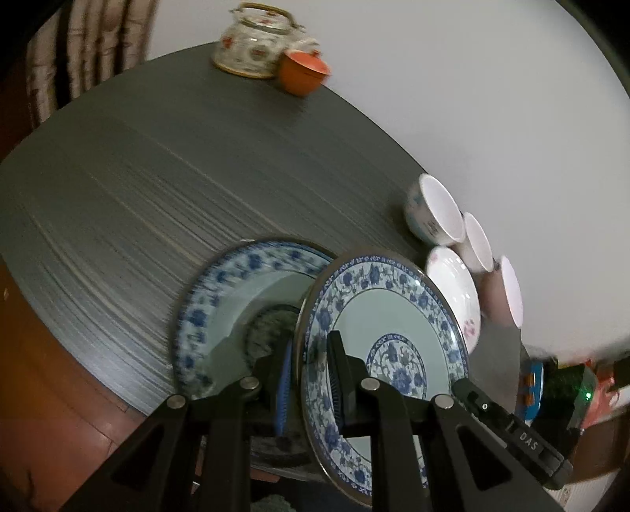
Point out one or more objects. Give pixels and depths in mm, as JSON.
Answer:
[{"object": "blue-patterned plate", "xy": [388, 339], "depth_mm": 176}, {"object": "matching plate", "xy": [232, 299], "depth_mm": 179}]

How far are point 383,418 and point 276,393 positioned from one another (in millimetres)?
36

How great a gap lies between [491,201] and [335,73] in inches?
17.72

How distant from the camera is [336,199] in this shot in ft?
0.932

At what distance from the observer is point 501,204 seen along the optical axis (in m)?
0.427

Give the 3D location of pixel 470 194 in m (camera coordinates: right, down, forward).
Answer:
(0.368, -0.180, 0.453)

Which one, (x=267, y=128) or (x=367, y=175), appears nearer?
(x=267, y=128)

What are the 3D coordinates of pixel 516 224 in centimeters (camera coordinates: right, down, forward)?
(51.2, -12.0, 43.6)

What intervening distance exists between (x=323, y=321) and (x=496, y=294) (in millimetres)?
375

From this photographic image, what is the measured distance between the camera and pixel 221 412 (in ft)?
0.204

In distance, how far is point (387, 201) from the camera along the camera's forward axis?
340mm

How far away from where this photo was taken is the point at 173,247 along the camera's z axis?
0.571ft

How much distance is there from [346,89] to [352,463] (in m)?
0.568

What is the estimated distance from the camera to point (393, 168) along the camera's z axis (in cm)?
39.2

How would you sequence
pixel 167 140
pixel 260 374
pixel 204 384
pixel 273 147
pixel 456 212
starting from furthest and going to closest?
1. pixel 456 212
2. pixel 273 147
3. pixel 167 140
4. pixel 204 384
5. pixel 260 374

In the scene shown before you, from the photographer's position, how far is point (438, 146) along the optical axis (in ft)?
1.342

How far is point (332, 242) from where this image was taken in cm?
25.8

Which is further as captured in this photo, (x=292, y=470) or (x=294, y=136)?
(x=294, y=136)
